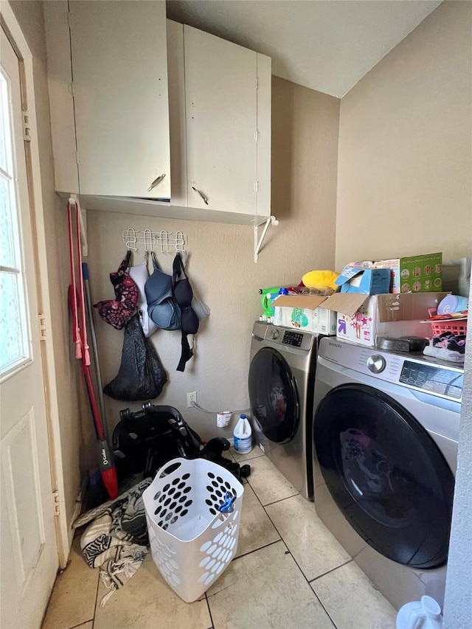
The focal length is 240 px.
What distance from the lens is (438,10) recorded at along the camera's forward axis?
1231mm

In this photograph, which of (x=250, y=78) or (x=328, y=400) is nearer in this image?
(x=328, y=400)

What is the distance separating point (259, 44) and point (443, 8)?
92cm

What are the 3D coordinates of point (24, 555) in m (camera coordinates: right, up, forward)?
(-0.62, -0.71, 0.72)

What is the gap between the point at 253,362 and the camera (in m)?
1.58

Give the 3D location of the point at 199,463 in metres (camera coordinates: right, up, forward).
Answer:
(-0.18, -0.73, 1.18)

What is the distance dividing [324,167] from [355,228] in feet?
1.77

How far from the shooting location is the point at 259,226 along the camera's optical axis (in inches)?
67.3

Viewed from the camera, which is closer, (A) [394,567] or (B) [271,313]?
(A) [394,567]

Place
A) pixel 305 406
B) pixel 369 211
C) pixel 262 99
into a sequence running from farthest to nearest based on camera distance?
pixel 369 211
pixel 262 99
pixel 305 406

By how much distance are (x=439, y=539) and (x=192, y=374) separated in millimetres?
1312

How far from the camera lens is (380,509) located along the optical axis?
0.81 m

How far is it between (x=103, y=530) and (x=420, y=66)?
280cm

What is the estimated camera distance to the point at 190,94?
125cm

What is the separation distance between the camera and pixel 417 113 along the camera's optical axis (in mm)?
1341

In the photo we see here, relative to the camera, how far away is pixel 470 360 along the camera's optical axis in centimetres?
42

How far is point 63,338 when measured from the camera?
43.5 inches

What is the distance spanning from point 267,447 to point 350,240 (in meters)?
1.60

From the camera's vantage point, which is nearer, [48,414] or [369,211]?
[48,414]

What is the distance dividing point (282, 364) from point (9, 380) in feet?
3.51

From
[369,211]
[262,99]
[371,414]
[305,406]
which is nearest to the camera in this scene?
[371,414]

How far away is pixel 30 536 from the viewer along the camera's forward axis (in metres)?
0.76

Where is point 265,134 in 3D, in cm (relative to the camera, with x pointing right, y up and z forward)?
(17, 103, 139)
